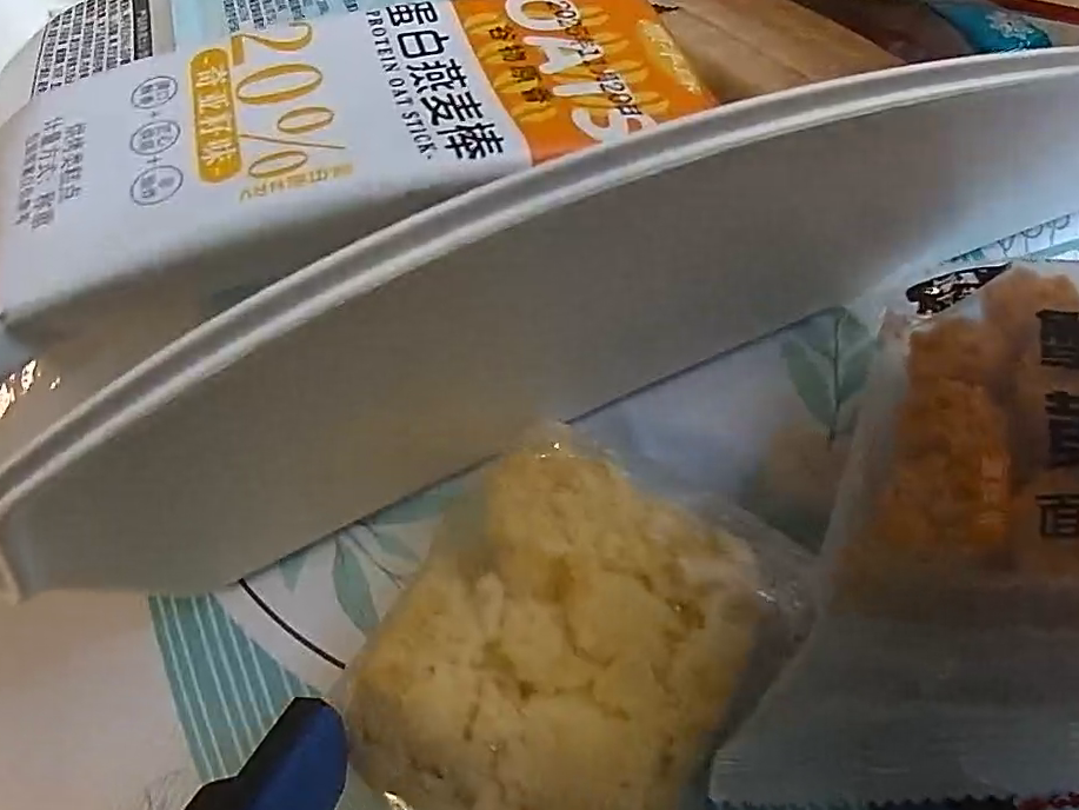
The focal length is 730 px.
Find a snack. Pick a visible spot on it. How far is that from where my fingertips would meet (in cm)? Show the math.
Where the fingertips would meet: pixel (592, 703), depth ≈ 13.1 cm
Snack: pixel (537, 703), depth ≈ 11.0 cm
Ahead = object depth − fingertip depth = 11.0 − 13.1 = -2.1 cm
Right of the fingertips ≈ -0.9 cm
Down from the fingertips ≈ -0.5 cm
Straight-line distance = √(ahead² + right² + down²) = √((-2.1)² + (-0.9)² + (-0.5)²) = 2.3 cm
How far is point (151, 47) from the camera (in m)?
0.106
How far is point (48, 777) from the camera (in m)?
0.131
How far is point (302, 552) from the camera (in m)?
0.146
